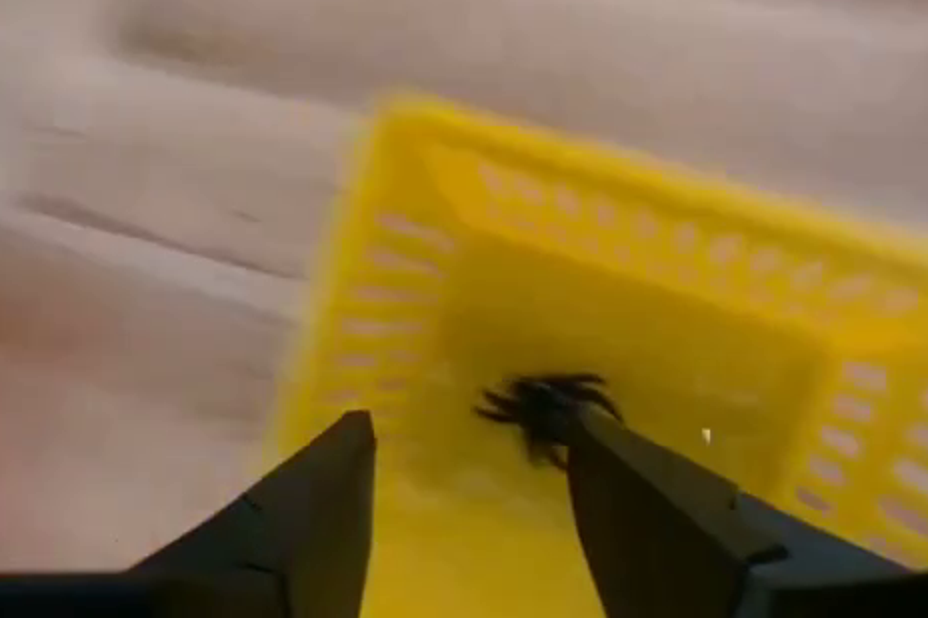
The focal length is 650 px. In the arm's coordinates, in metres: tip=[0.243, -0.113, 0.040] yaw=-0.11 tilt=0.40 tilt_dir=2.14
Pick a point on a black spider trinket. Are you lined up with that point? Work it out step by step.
Black spider trinket: pixel (543, 405)
Going straight down, the gripper lands at: (516, 390)
Error right in the picture ≈ 0.006 m
Error up in the picture ≈ -0.003 m
Picture right, in the arm's axes = (cos(yaw), sin(yaw)) = (cos(-0.11), sin(-0.11)) = (0.994, -0.110)
Picture up, in the arm's axes = (-sin(yaw), cos(yaw)) = (0.110, 0.994)
Move = error right * picture right + error up * picture up = 0.006 * (0.994, -0.110) + (-0.003) * (0.110, 0.994) = (0.006, -0.004) m
New position = tip + move = (0.243, -0.113) + (0.006, -0.004) = (0.249, -0.117) m
Length of the move = sqrt(0.006^2 + (-0.004)^2) = 0.007 m
Lined up (within 0.02 m)? 0.007 < 0.02, so yes
